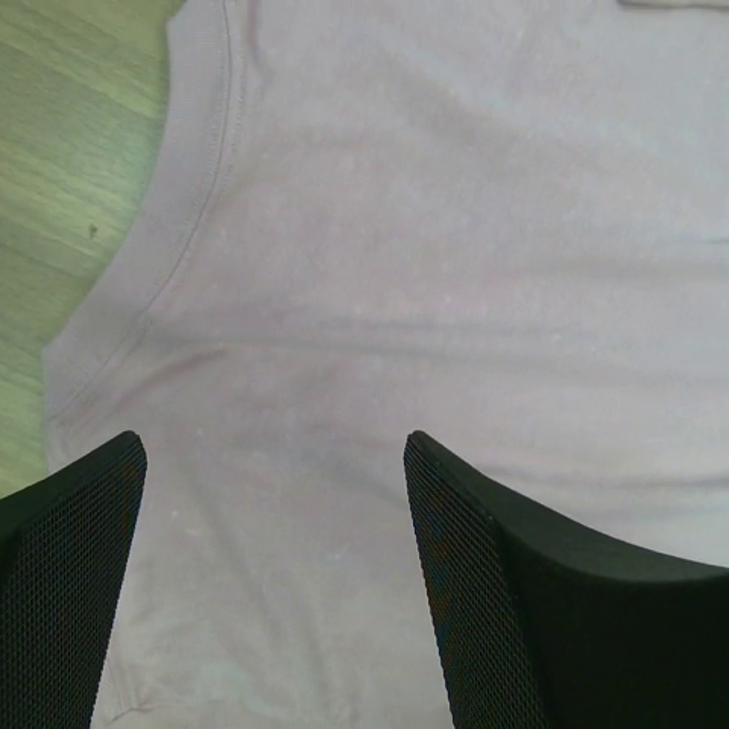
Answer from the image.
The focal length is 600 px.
Determine the left-right offset of the cloth @ x=465, y=220 from the fingertips.
A) right by 76 millimetres B) left by 76 millimetres
A) right by 76 millimetres
Moving forward 250 millimetres along where it's aimed, does the hand stay short of the cloth @ x=465, y=220?
A) No B) Yes
A) No
